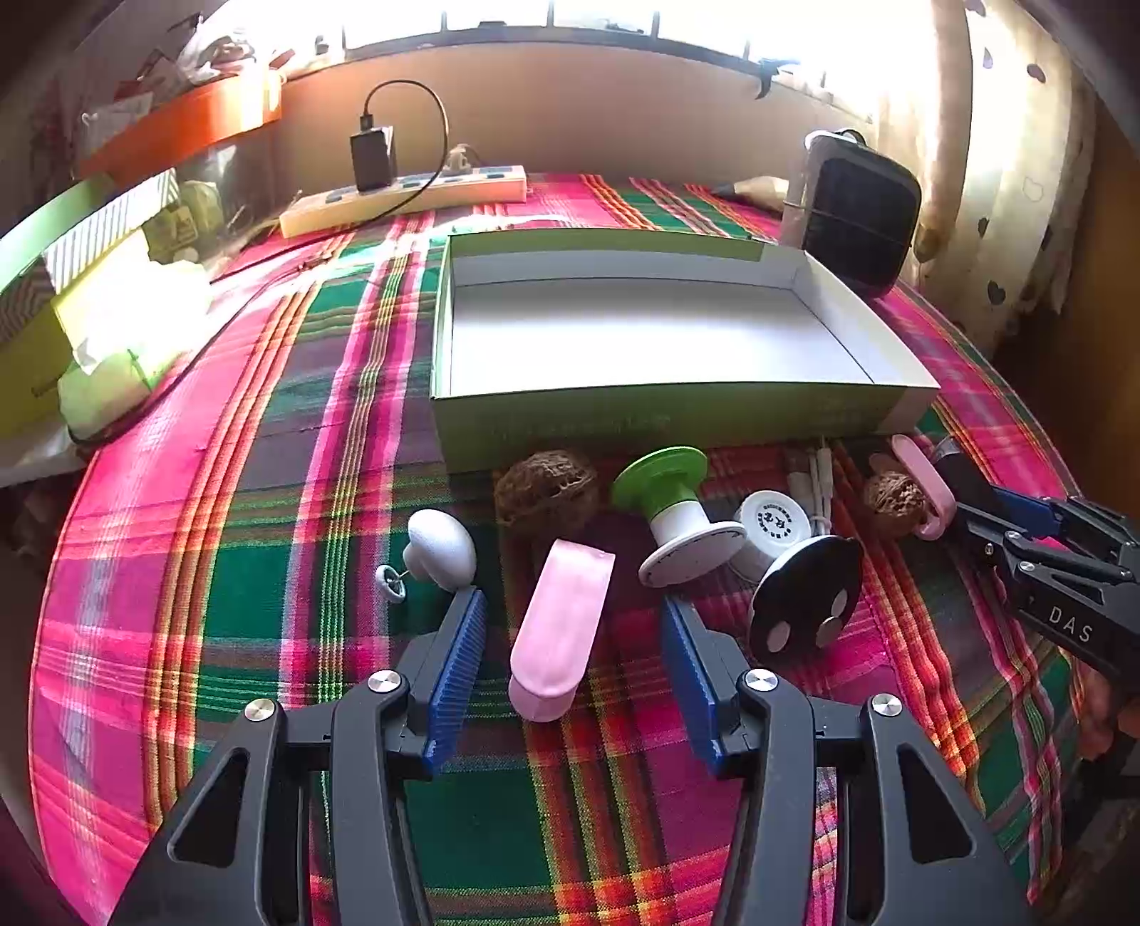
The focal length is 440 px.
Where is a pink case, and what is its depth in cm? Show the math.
Position in the image: (560, 627)
Opposite edges: (522, 623), (592, 643)
Size in the image = √((592 - 522)² + (643 - 623)²) = 73 px
Physical size ≈ 1.7 cm
Distance from the camera = focal length × physical size / size in the image = 440 × 1.7 / 73 = 10.2 cm
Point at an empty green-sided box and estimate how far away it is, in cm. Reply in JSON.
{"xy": [642, 335], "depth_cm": 21.5}
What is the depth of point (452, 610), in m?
0.103
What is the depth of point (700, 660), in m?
0.084
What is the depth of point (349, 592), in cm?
12.6
